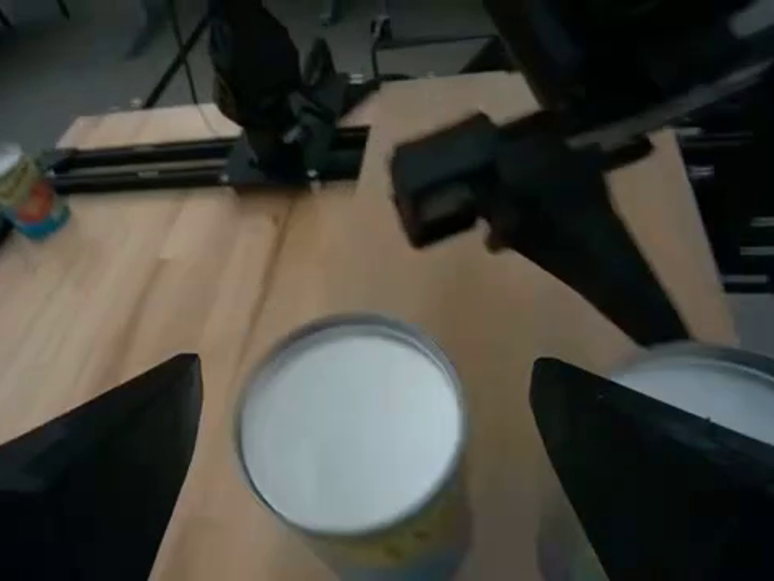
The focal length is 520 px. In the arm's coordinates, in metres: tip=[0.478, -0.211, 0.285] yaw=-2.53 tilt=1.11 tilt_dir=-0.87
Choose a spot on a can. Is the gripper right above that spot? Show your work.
Can: pixel (350, 413)
Going straight down, the gripper lands at: (396, 468)
Gap right in the image ≈ -0.012 m
Gap up in the image ≈ 0.018 m
Image right, in the arm's axes = (cos(yaw), sin(yaw)) = (cos(-2.53), sin(-2.53)) = (-0.819, -0.574)
Image up, in the arm's axes = (-sin(yaw), cos(yaw)) = (0.574, -0.819)
Move = gap right · image right + gap up · image up = -0.012 · (-0.819, -0.574) + 0.018 · (0.574, -0.819) = (0.020, -0.008) m
New position = tip + move = (0.478, -0.211) + (0.020, -0.008) = (0.498, -0.219) m
Length of the move = √(0.020² + (-0.008)²) = 0.022 m
Lined up (within 0.02 m)? 0.022 ≥ 0.02, so no
